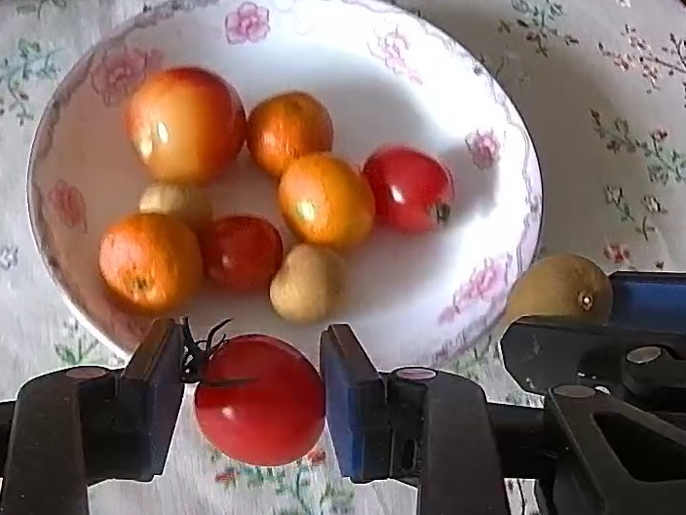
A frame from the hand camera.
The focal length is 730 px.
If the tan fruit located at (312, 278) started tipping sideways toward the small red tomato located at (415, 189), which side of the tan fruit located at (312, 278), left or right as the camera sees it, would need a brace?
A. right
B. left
A

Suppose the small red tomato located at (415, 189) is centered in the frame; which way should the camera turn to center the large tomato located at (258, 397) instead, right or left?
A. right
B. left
B

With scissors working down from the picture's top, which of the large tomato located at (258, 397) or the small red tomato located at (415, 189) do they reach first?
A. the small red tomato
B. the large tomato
A

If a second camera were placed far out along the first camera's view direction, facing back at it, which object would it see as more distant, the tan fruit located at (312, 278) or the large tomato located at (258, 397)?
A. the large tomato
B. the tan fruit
A

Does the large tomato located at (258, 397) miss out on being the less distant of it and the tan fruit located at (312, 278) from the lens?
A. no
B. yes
A

